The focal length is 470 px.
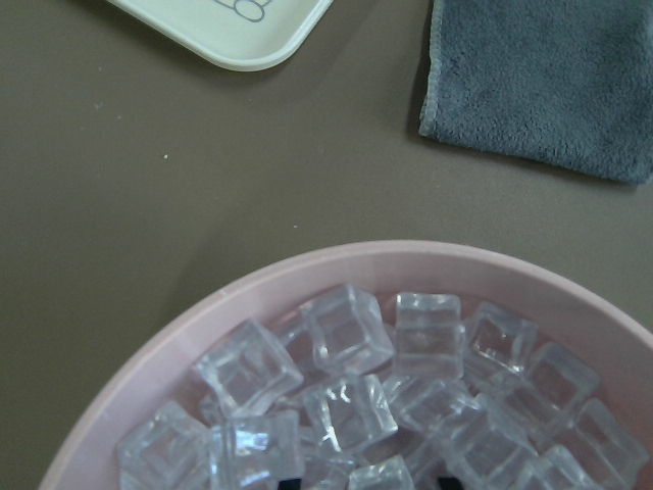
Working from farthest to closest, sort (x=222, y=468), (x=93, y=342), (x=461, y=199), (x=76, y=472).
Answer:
1. (x=461, y=199)
2. (x=93, y=342)
3. (x=222, y=468)
4. (x=76, y=472)

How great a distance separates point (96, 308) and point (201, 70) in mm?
133

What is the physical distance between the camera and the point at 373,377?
6.34 inches

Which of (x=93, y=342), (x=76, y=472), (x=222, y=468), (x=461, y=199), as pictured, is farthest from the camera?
(x=461, y=199)

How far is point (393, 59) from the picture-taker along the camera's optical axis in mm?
259

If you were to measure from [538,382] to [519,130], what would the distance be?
133 mm

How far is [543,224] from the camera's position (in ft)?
0.790

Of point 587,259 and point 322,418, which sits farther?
point 587,259

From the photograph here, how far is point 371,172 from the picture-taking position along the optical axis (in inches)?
9.58

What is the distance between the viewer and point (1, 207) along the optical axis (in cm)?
23.1

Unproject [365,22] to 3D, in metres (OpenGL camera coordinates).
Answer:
(0.021, 0.123, -0.264)

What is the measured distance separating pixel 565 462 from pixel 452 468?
3.6 centimetres

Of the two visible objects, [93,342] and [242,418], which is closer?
[242,418]

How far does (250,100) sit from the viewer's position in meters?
0.250

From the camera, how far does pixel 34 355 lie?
8.47 inches

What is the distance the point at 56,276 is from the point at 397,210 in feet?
0.551

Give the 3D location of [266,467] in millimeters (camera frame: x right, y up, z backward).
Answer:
(-20, -75, -158)

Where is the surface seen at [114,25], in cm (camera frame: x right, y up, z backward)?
(-11.6, 11.9, -25.7)

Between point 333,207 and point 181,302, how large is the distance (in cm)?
8.7

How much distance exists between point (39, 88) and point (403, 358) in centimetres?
23.1

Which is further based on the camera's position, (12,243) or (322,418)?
(12,243)

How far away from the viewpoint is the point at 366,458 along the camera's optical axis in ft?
0.531

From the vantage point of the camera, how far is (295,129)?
0.811ft
